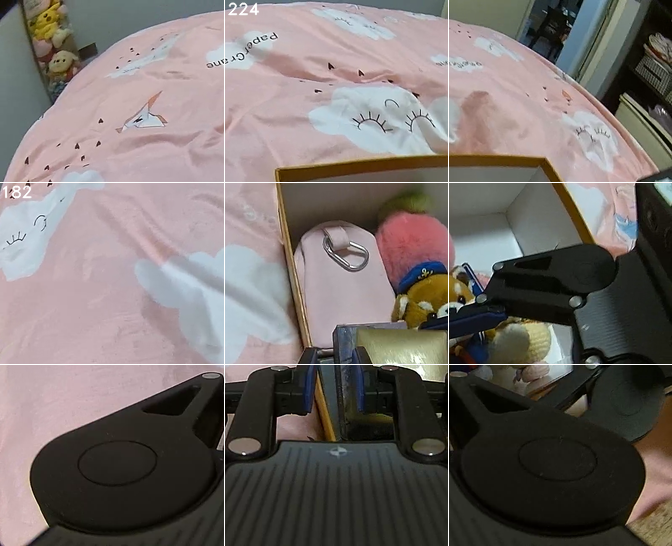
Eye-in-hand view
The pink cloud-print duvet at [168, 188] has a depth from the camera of 305 mm.
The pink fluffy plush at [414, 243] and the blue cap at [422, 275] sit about 36 mm from each other.
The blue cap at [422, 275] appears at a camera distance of 259 mm.
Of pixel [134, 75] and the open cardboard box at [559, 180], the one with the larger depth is pixel [134, 75].
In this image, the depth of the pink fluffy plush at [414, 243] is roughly 281 mm.
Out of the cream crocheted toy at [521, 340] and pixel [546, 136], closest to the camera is the cream crocheted toy at [521, 340].
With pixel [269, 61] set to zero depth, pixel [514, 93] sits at -115 mm.
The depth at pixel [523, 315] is 166 mm.
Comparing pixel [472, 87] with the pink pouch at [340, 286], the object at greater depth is pixel [472, 87].
